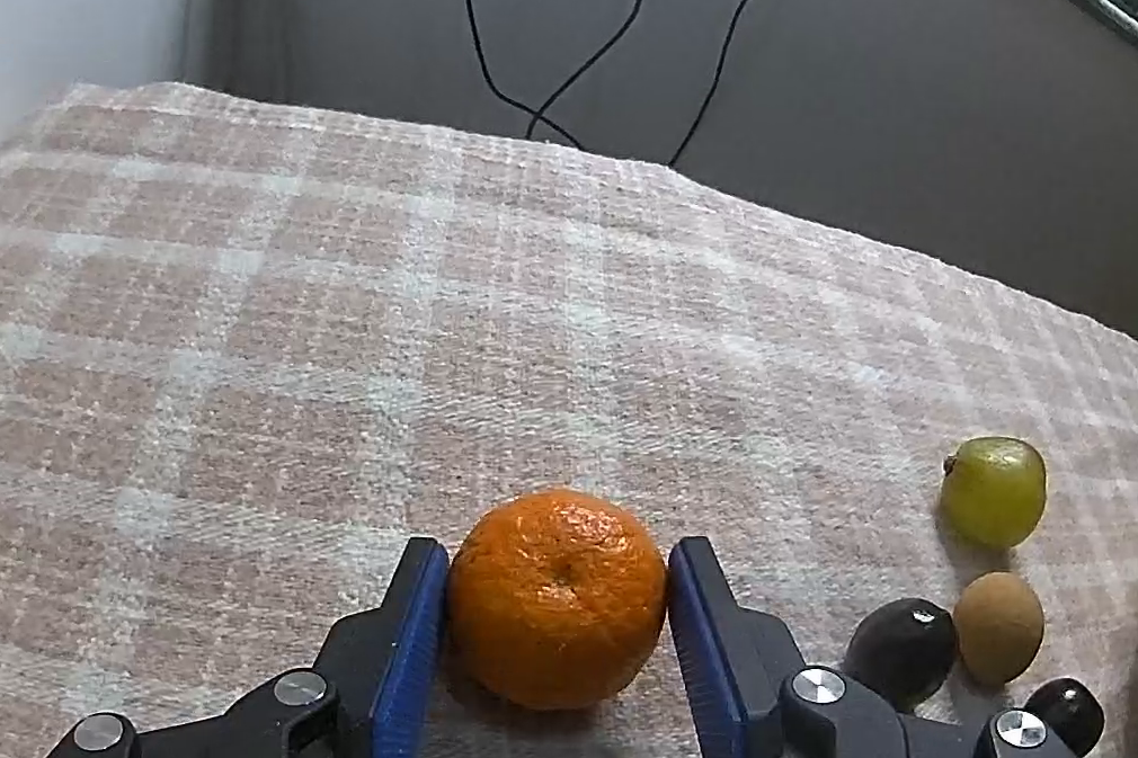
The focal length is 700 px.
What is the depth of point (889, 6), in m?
0.452
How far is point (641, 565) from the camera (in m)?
0.111
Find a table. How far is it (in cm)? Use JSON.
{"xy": [236, 363], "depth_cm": 14.9}
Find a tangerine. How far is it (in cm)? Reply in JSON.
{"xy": [559, 596], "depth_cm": 10.5}
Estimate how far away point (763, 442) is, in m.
0.180
